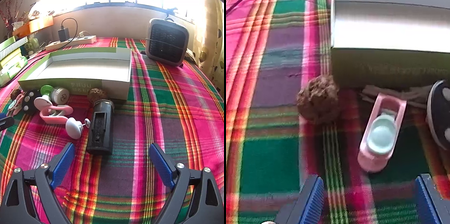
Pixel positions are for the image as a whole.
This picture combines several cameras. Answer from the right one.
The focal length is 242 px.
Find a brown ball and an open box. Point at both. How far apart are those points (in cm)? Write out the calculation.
Brown ball: pixel (317, 99), depth ≈ 13.2 cm
Open box: pixel (430, 40), depth ≈ 21.8 cm
Offset across the image ≈ 10.9 cm
Depth offset = 21.8 - 13.2 = 8.6 cm
Total distance = sqrt(offset across the image^2 + depth offset^2) = sqrt(10.9^2 + 8.6^2) = 13.9 cm
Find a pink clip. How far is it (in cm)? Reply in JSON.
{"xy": [382, 135], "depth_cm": 12.4}
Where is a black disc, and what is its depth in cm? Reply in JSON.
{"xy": [448, 112], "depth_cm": 13.7}
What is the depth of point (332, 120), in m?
0.153
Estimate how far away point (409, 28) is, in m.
0.228
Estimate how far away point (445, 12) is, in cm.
26.1
